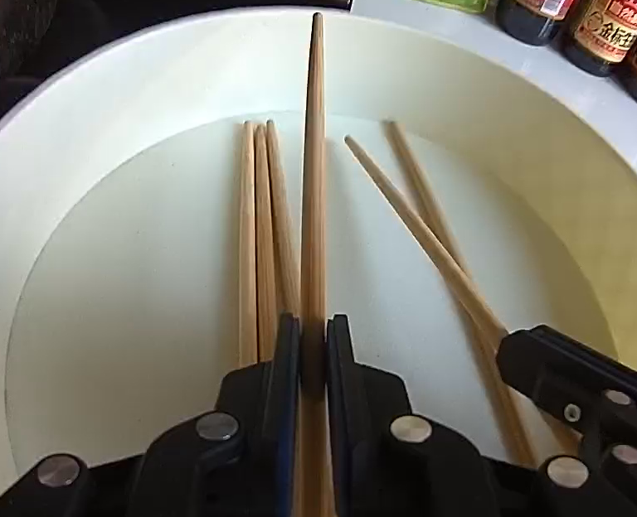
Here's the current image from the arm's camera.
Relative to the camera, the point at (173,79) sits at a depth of 21 cm.
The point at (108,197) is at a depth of 20 cm.
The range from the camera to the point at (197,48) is 20 cm.
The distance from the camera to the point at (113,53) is 17 cm.
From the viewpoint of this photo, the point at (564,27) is 41 cm away.
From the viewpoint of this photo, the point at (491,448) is 18 cm away.
